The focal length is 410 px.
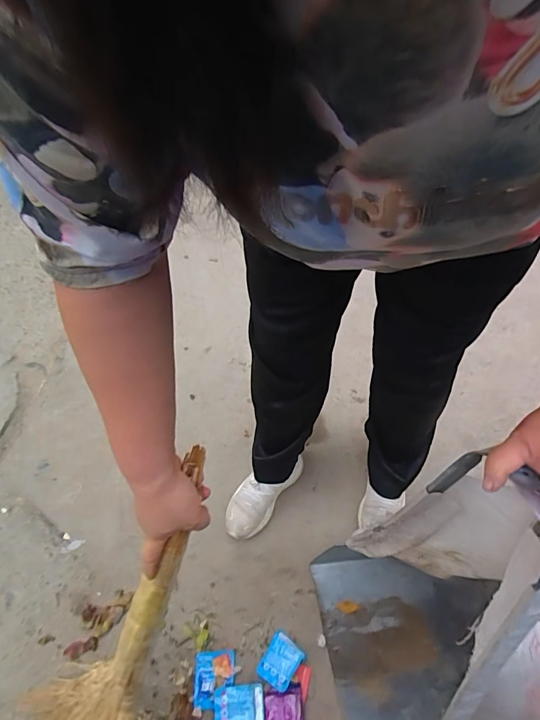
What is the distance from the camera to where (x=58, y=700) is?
69.5 cm

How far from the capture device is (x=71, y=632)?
0.811 meters

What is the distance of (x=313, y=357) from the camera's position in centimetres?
69.4

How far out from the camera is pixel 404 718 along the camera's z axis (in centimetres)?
70.0

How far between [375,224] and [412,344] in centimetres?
46.6

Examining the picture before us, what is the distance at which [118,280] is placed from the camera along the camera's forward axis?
0.330 m

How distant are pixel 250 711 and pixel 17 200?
846 millimetres

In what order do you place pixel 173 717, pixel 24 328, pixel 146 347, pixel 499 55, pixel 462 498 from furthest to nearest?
pixel 24 328 > pixel 173 717 > pixel 462 498 > pixel 146 347 > pixel 499 55

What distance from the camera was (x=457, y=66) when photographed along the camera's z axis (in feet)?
0.474

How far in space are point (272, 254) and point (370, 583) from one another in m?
0.703

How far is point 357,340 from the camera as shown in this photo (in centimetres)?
132.1

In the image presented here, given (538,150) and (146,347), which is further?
(146,347)

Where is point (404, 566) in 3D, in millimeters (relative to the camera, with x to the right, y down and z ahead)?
(289, 442, 862)

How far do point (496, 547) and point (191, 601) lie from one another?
600 mm

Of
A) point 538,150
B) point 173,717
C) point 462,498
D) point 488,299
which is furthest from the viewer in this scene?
point 173,717

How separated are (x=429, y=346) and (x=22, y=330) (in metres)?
1.292

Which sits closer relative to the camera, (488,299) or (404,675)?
(488,299)

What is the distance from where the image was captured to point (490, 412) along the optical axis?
1.173m

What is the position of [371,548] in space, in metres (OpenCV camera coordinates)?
(0.200, 0.369, 0.789)

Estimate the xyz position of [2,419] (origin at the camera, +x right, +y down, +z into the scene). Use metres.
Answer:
(-0.752, 0.168, 1.168)

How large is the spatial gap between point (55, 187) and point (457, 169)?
231mm

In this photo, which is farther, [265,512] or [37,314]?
[37,314]

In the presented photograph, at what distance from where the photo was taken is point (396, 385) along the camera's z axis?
0.717 metres
